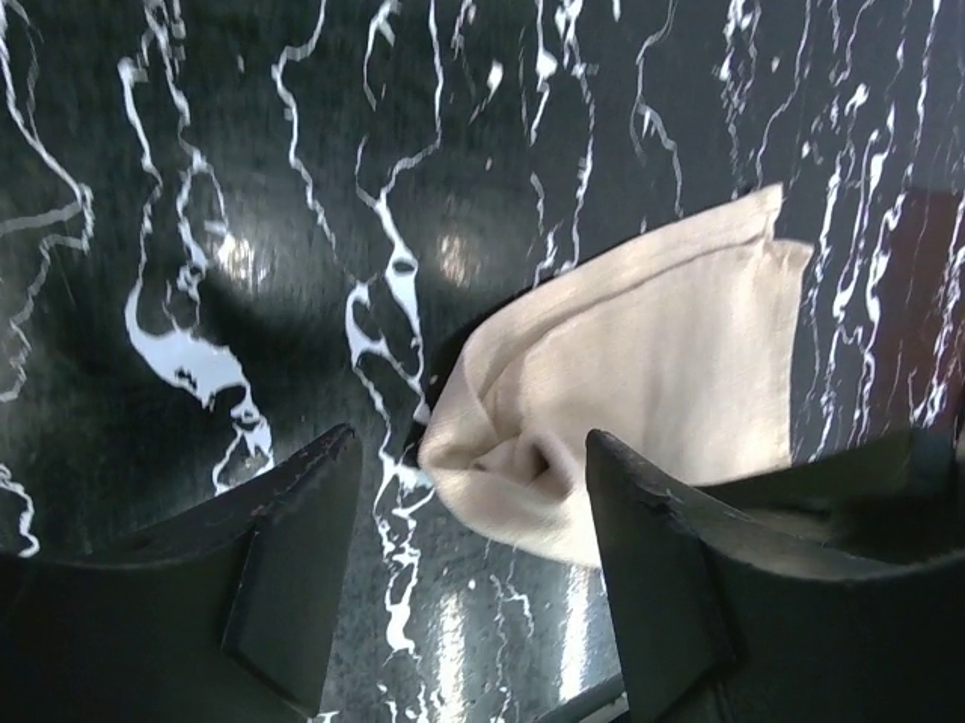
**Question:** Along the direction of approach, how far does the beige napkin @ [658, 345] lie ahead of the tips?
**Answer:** 0.090 metres.

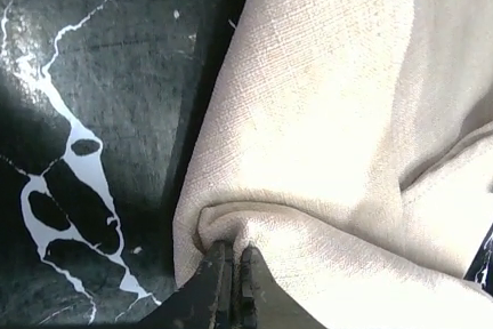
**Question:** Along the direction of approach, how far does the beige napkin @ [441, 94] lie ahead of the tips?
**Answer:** 0.093 metres.

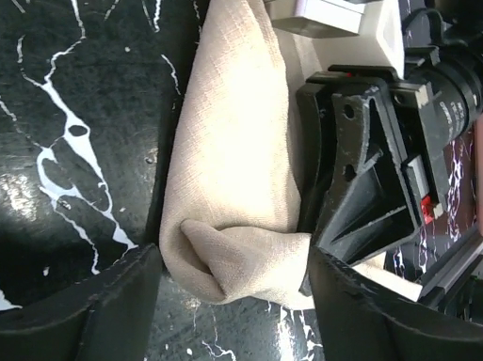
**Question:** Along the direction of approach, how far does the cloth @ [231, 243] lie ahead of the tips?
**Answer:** 0.018 metres.

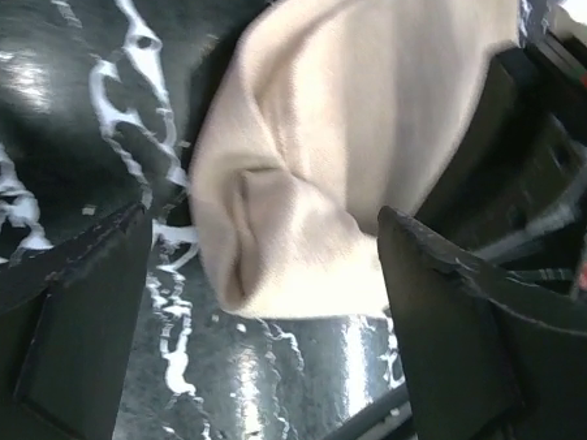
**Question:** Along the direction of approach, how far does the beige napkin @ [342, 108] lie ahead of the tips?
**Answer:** 0.081 metres.

